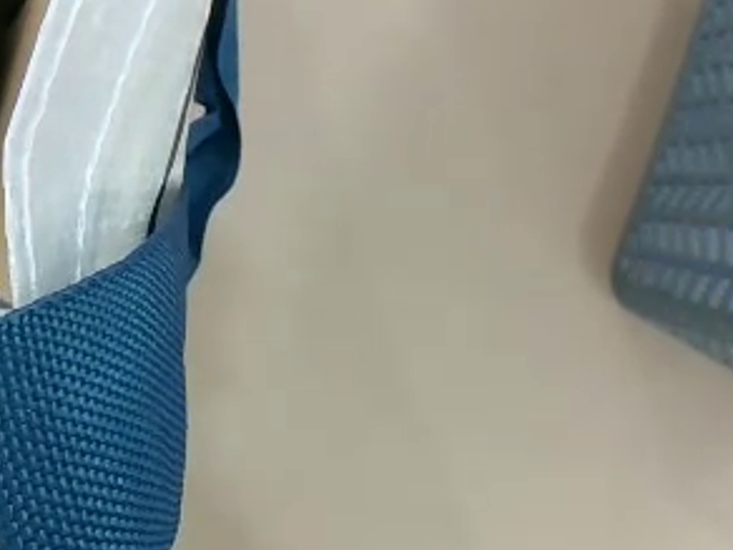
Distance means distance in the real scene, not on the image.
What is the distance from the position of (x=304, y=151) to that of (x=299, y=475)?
5.19 inches

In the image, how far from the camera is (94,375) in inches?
3.64

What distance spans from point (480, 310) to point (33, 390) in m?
0.301

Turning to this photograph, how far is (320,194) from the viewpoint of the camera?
362 millimetres

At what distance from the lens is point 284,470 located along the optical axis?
36.6 cm

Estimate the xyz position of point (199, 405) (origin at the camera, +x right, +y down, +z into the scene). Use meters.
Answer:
(-0.067, 0.052, 0.357)

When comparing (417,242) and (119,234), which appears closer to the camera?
(119,234)

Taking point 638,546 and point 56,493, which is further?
point 638,546

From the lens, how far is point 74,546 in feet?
0.301

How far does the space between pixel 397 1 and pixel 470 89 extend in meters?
0.047

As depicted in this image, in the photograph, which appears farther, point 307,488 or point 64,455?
point 307,488

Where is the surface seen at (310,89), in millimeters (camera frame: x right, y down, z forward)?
(-21, -75, 359)

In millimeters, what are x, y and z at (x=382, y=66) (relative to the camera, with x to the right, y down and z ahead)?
(8, -85, 364)

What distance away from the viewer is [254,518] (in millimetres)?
364

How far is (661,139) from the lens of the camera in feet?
1.220

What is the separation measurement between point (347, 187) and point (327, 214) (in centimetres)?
1.4

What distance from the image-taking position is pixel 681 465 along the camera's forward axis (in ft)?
1.315

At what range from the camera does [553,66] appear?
378mm

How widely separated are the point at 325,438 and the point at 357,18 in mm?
172

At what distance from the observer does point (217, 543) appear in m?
0.362

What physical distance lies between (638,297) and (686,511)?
121 millimetres
